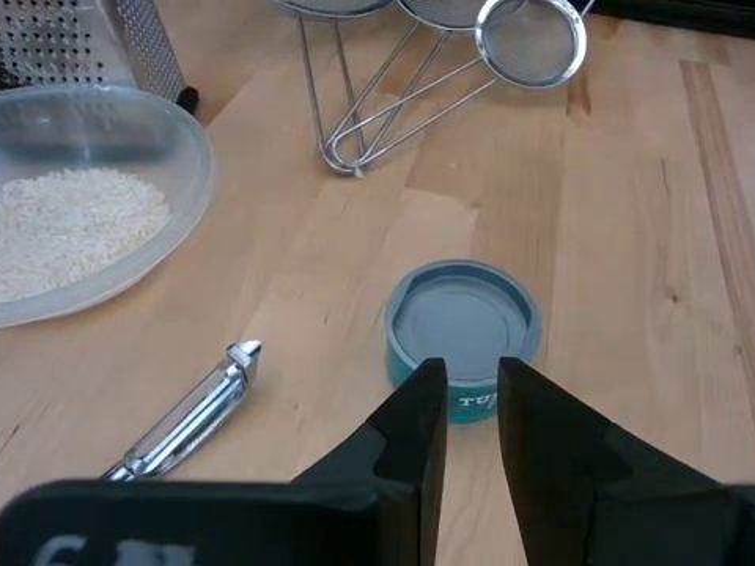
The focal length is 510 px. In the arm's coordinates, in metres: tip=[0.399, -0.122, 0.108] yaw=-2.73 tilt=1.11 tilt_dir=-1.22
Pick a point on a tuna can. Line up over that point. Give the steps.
Tuna can: at (461, 321)
Where the gripper would land: (416, 539)
Error right in the picture ≈ 0.016 m
Error up in the picture ≈ 0.078 m
Picture right, in the arm's axes = (cos(yaw), sin(yaw)) = (cos(-2.73), sin(-2.73)) = (-0.916, -0.400)
Picture up, in the arm's axes = (-sin(yaw), cos(yaw)) = (0.400, -0.916)
Move = error right × picture right + error up × picture up = 0.016 × (-0.916, -0.400) + 0.078 × (0.400, -0.916) = (0.017, -0.078) m
Target = tip + move = (0.399, -0.122) + (0.017, -0.078) = (0.416, -0.200) m
Length of the move = √(0.017² + (-0.078)²) = 0.080 m
Lined up to begin with (within 0.02 m)? 0.080 ≥ 0.02, so no
